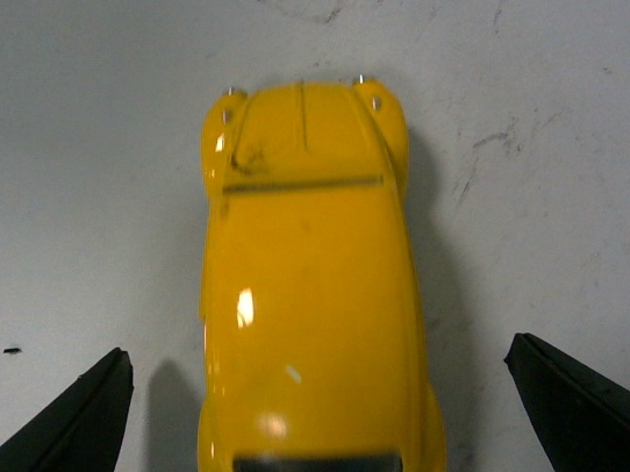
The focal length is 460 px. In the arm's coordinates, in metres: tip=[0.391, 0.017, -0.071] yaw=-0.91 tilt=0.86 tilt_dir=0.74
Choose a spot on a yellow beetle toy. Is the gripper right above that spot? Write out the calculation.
Yellow beetle toy: at (305, 315)
Where the gripper would land: (300, 353)
Error right in the image ~ 0.002 m
Error up in the image ~ 0.004 m
Image right, in the arm's axes = (cos(yaw), sin(yaw)) = (cos(-0.91), sin(-0.91)) = (0.614, -0.790)
Image up, in the arm's axes = (-sin(yaw), cos(yaw)) = (0.790, 0.614)
Move = error right * image right + error up * image up = 0.002 * (0.614, -0.790) + 0.004 * (0.790, 0.614) = (0.004, 0.001) m
New position = tip + move = (0.391, 0.017) + (0.004, 0.001) = (0.395, 0.018) m
Length of the move = sqrt(0.004**2 + 0.001**2) = 0.004 m
Lined up (within 0.02 m)? 0.004 < 0.02, so yes
